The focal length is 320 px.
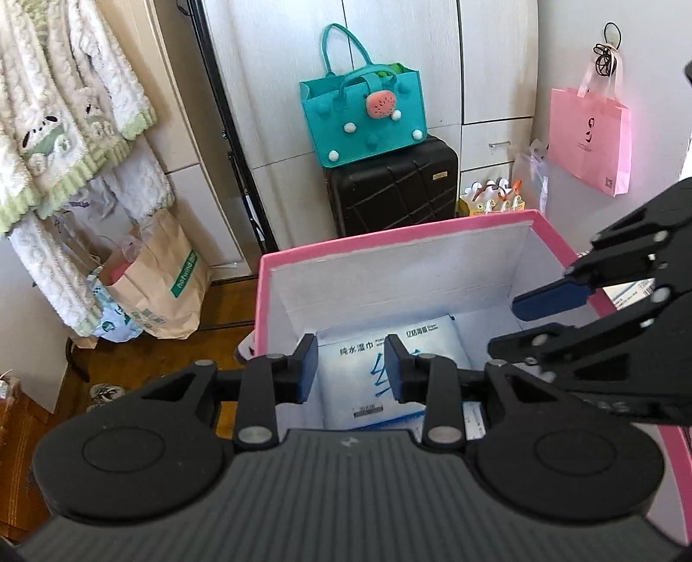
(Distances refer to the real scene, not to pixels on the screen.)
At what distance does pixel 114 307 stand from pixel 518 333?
43.53 inches

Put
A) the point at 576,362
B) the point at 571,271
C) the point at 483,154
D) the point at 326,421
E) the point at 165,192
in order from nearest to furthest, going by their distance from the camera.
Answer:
the point at 576,362 < the point at 571,271 < the point at 326,421 < the point at 165,192 < the point at 483,154

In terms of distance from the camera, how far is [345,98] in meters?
0.66

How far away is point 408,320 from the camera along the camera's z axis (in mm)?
270

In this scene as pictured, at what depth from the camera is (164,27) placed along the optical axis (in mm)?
647

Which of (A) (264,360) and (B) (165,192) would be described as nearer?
(A) (264,360)

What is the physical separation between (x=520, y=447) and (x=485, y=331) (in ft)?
0.76

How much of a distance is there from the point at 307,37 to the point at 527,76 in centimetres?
76.8

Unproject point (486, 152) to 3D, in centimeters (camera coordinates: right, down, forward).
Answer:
(51.2, -42.3, 107.1)

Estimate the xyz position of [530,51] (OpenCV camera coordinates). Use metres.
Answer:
(0.632, -0.751, 0.808)

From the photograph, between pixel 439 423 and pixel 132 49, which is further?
pixel 132 49

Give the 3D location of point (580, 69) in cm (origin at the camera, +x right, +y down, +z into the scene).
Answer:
(73.3, -62.3, 67.7)

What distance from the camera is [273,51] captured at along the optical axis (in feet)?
2.28

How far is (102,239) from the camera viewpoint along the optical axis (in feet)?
3.33

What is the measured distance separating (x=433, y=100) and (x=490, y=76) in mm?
233

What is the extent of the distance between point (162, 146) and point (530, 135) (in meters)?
1.33

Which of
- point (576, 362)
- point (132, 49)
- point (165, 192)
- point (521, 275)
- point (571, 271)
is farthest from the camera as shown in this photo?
point (165, 192)

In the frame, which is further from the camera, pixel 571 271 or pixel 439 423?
pixel 571 271

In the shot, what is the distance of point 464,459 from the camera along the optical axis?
5.2 centimetres

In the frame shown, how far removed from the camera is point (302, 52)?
71.5cm

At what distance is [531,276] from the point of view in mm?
230

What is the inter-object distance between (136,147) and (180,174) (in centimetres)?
20.2

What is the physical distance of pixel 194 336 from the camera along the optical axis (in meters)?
1.13
